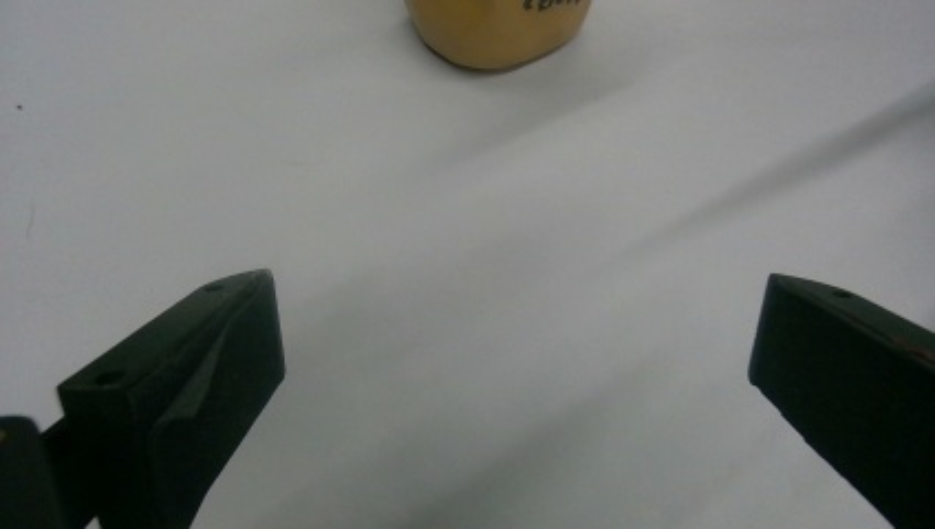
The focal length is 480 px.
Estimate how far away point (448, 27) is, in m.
0.19
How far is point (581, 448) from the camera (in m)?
0.13
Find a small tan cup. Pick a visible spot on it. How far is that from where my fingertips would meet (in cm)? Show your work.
Where the fingertips would meet: at (509, 297), depth ≈ 11.4 cm
Small tan cup: at (497, 27), depth ≈ 18.1 cm
Ahead = object depth - fingertip depth = 18.1 - 11.4 = 6.7 cm
Right of the fingertips ≈ 0.1 cm
Down from the fingertips ≈ -9.8 cm
Distance = sqrt(ahead^2 + right^2 + down^2) = sqrt(6.7^2 + 0.1^2 + (-9.8)^2) = 11.9 cm
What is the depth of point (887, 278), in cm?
16.7
